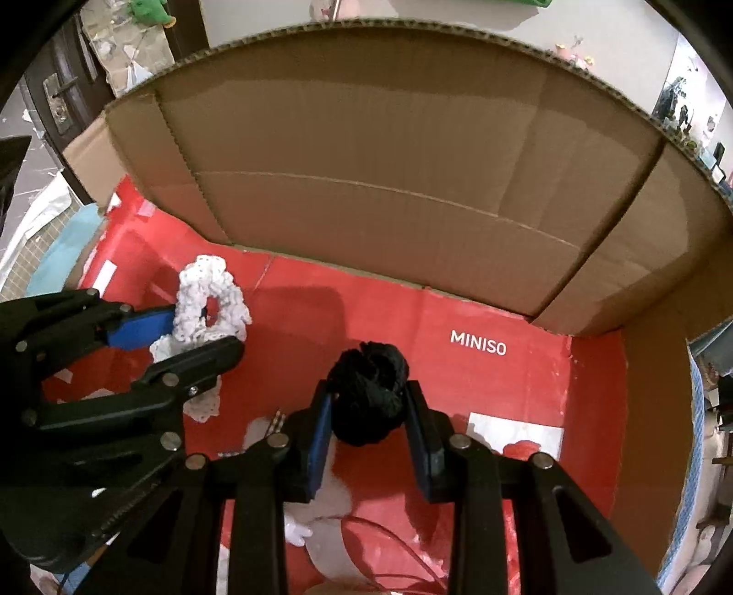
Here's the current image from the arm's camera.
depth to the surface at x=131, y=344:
9.8 centimeters.
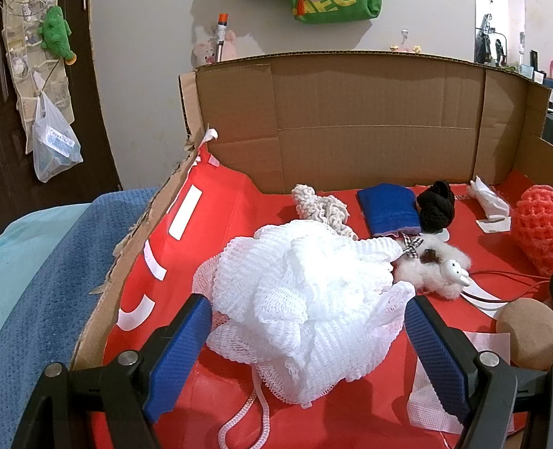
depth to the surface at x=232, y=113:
24.7 centimeters.
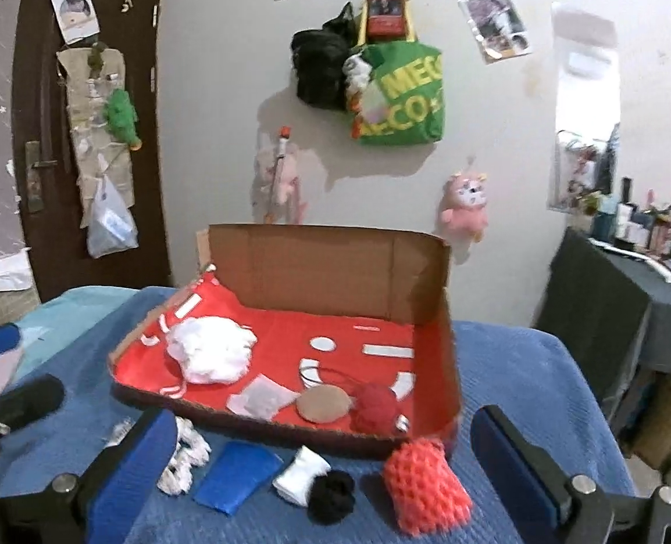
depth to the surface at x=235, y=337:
37.9 centimeters.
